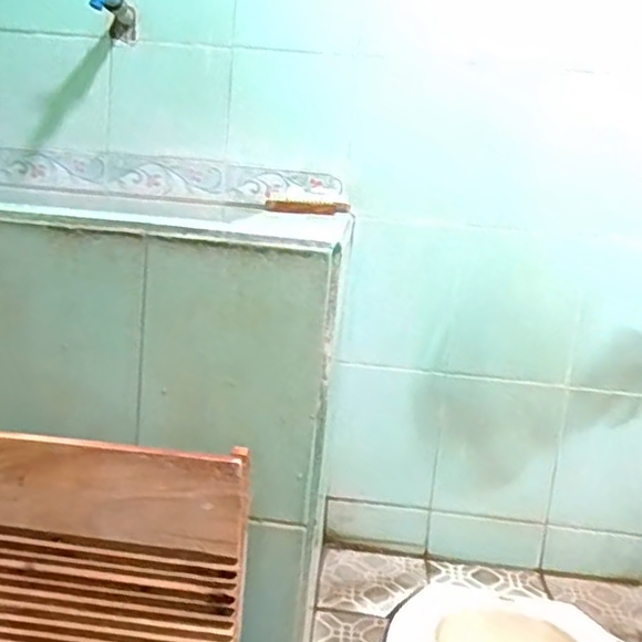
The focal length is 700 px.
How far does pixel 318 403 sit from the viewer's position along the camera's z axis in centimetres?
60.9

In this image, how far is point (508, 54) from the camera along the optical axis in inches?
46.04

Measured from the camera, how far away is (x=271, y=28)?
1156mm

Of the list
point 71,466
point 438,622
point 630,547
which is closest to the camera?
point 71,466

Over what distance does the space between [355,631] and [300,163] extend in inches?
29.70

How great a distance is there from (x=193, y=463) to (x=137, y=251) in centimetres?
18.7

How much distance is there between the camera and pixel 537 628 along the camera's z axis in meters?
1.114

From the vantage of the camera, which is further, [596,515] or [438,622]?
[596,515]

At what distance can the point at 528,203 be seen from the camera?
1158mm

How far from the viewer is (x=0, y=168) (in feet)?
4.045

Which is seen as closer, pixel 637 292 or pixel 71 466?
pixel 71 466

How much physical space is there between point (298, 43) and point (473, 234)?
0.433m

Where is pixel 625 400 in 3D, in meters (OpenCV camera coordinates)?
(0.523, 0.136, 1.201)

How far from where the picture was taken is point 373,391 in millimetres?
1207

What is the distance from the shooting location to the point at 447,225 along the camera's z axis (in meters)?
1.166

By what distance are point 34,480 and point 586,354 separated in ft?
3.058

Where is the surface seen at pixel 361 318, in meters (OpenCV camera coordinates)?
(0.069, -0.005, 1.197)

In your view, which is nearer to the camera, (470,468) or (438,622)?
(438,622)

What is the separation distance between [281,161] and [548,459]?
2.308 feet

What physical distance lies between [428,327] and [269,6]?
0.600 metres

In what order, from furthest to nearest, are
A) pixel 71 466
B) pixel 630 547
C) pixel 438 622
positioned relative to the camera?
pixel 630 547 → pixel 438 622 → pixel 71 466

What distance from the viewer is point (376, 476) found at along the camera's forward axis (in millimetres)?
1258

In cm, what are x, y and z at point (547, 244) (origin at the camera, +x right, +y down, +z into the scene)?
(37.9, -12.9, 116.9)
